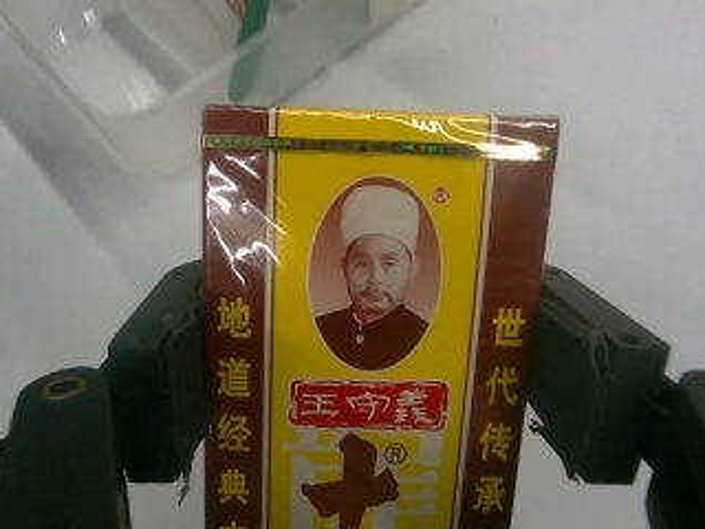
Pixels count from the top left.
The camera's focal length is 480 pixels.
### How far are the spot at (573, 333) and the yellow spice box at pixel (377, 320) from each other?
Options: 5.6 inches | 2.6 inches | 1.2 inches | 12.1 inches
1.2 inches

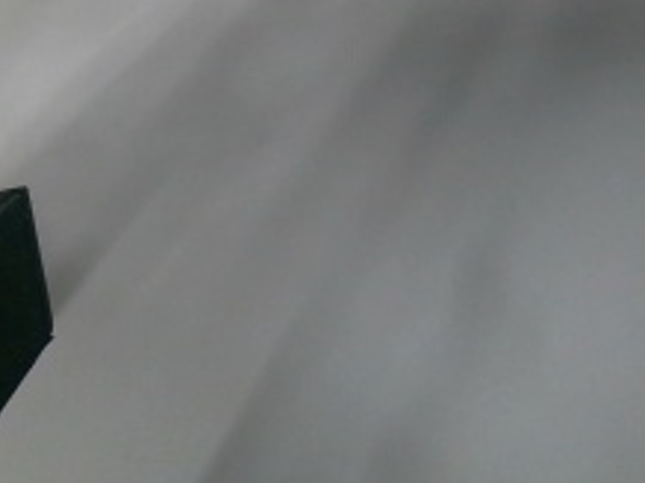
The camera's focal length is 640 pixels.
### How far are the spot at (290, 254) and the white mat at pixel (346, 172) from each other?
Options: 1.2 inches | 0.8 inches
1.2 inches

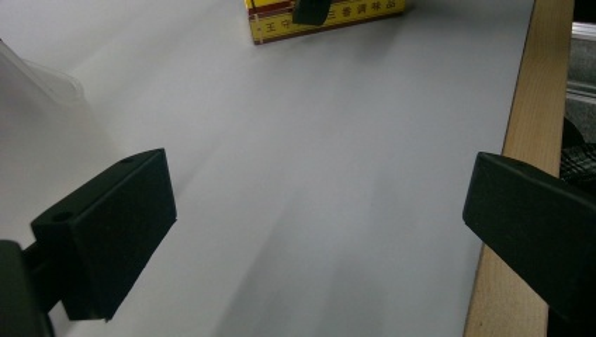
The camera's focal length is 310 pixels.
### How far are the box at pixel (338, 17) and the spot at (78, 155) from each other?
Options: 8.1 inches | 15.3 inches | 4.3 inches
8.1 inches

